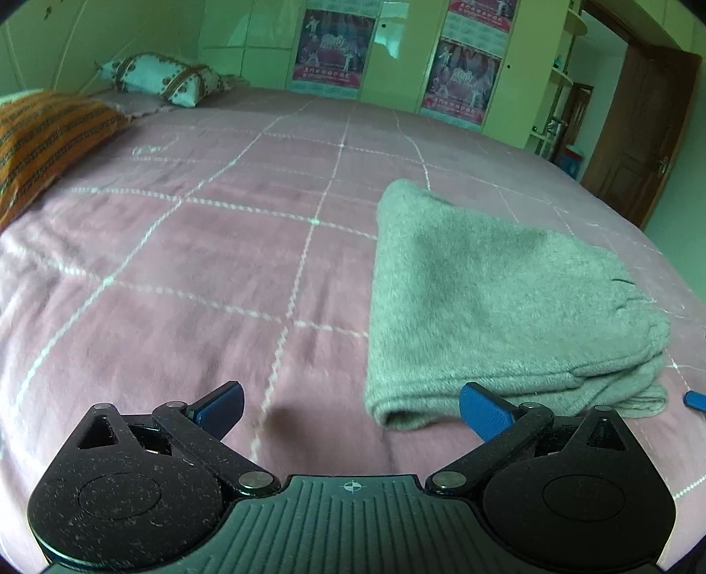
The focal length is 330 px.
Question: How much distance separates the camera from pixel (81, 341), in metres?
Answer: 0.154 m

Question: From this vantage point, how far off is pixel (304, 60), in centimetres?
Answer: 145.7 cm

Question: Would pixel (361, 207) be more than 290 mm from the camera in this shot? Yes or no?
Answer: yes

